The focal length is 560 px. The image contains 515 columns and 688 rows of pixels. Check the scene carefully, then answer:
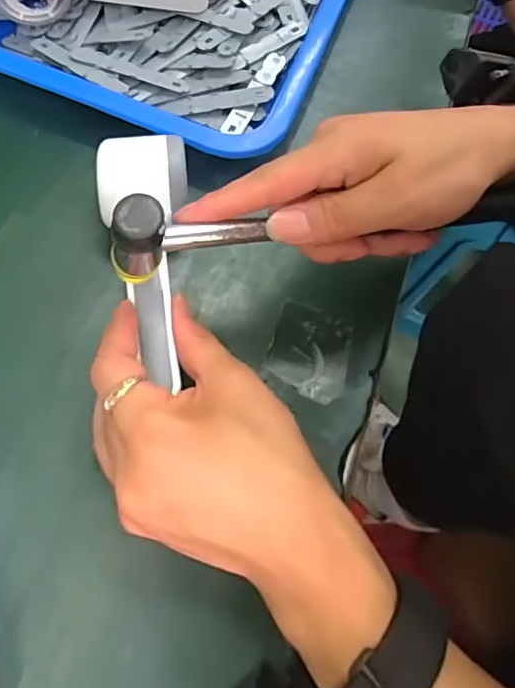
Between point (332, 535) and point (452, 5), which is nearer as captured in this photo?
point (332, 535)

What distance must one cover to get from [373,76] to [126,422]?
0.35m

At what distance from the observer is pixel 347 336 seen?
362 mm

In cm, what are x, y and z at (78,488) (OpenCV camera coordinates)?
(-9.3, 6.6, 32.3)

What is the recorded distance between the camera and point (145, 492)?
0.26 meters

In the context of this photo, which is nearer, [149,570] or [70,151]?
[149,570]

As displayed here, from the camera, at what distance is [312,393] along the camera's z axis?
34.9 centimetres

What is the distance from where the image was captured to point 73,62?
37.0 cm

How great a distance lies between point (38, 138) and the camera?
0.38 meters

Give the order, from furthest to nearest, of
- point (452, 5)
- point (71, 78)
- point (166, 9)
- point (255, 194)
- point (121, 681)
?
point (452, 5) → point (166, 9) → point (71, 78) → point (121, 681) → point (255, 194)

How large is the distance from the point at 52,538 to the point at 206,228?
0.17 m

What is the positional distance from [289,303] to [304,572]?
0.15 meters

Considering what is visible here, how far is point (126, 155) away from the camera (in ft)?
1.08

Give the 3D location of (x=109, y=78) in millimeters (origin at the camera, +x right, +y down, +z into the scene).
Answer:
(-111, -195, 372)

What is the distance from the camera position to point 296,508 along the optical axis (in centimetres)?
26.9

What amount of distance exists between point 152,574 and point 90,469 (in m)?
0.06

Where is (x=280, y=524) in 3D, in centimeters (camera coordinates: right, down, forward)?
(0.9, 6.7, 26.8)

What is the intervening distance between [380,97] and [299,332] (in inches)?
8.69

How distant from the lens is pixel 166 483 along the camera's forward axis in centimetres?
25.6

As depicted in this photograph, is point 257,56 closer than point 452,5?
Yes

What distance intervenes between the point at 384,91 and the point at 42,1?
288mm

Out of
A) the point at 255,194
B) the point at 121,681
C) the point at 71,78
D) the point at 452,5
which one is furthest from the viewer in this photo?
the point at 452,5

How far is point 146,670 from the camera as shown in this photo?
12.12 inches
